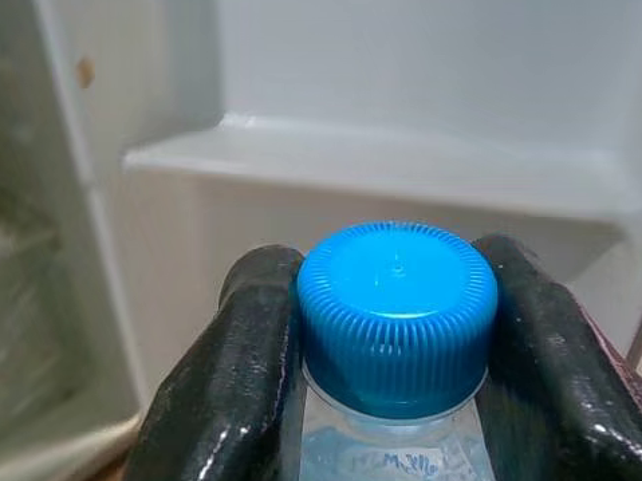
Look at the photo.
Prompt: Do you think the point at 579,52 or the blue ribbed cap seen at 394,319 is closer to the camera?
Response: blue ribbed cap seen at 394,319

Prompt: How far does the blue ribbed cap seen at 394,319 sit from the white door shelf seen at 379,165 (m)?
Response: 0.275

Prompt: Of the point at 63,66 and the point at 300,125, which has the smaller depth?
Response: point at 63,66

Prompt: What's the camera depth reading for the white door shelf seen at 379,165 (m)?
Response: 0.337

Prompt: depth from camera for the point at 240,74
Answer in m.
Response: 0.388

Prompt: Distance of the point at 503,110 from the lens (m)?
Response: 0.348

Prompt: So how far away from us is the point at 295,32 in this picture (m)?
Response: 0.363

